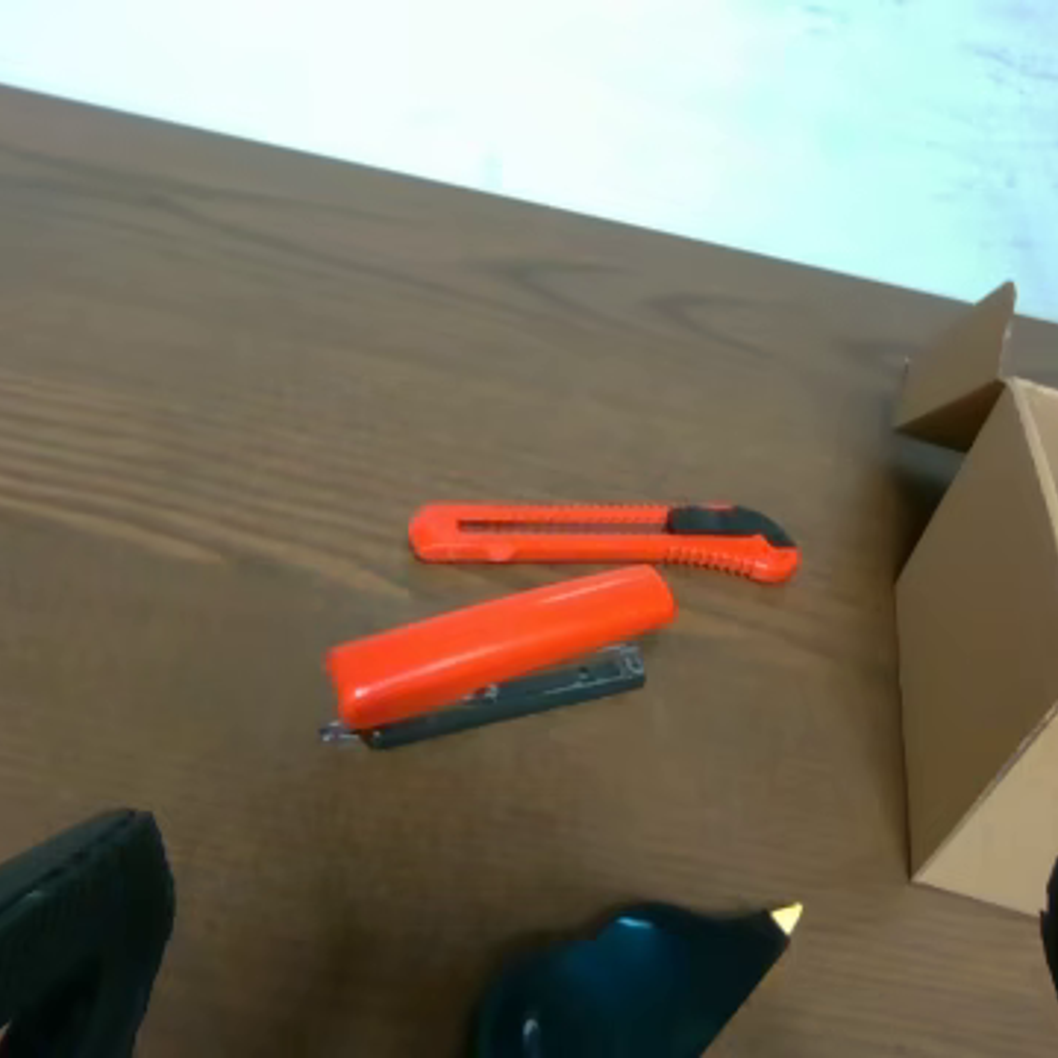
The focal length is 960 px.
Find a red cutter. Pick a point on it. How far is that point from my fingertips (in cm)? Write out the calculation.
Where the fingertips would meet: pixel (594, 869), depth ≈ 9.5 cm
Red cutter: pixel (718, 539), depth ≈ 36.1 cm
Ahead = object depth - fingertip depth = 36.1 - 9.5 = 26.6 cm
Right of the fingertips ≈ 4.4 cm
Down from the fingertips ≈ -3.1 cm
Total distance = sqrt(ahead^2 + right^2 + down^2) = sqrt(26.6^2 + 4.4^2 + (-3.1)^2) = 27.1 cm
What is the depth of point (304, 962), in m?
0.23
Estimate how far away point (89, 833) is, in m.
0.09
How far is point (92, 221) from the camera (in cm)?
45.8
